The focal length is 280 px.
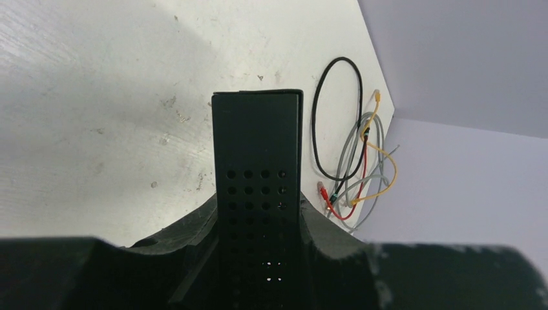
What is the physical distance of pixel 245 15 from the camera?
13.30 inches

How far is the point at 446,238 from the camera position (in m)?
0.802

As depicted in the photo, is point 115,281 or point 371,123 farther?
point 371,123

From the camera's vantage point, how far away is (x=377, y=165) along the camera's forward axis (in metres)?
0.897

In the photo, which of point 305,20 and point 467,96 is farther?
point 467,96

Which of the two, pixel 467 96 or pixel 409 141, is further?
pixel 409 141

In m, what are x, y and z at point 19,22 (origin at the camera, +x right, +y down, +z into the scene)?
(-0.170, -0.091, 0.186)

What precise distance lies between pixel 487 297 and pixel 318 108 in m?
0.518

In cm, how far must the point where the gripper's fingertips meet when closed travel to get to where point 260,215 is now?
5.3

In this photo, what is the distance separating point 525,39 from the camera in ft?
1.626

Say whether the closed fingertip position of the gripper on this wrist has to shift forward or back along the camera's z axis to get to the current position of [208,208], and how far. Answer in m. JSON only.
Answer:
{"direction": "back", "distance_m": 0.047}

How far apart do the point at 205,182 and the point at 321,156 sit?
1.002 feet

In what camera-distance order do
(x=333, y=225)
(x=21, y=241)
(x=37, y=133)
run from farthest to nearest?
1. (x=37, y=133)
2. (x=333, y=225)
3. (x=21, y=241)

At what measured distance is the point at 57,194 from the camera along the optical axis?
0.225 meters

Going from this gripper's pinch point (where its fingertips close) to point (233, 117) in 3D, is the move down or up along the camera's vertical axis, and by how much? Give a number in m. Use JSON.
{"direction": "up", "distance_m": 0.030}

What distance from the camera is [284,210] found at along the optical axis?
9.7 cm

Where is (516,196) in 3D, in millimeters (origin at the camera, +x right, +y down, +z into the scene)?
(666, 103, 755)

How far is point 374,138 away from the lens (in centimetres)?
83.1

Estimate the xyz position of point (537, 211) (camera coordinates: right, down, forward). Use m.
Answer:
(0.694, 0.139, 0.725)

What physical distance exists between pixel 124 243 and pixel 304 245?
270mm

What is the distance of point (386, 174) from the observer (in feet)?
3.094

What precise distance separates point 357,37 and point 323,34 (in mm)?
145

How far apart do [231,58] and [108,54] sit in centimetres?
14.1

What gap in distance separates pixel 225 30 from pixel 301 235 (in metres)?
0.300

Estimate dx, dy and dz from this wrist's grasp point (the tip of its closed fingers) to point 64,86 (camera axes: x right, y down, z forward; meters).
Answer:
(-0.155, -0.072, 0.063)

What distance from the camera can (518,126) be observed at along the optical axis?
0.754 m

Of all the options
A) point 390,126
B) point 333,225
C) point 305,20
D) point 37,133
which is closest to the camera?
point 333,225
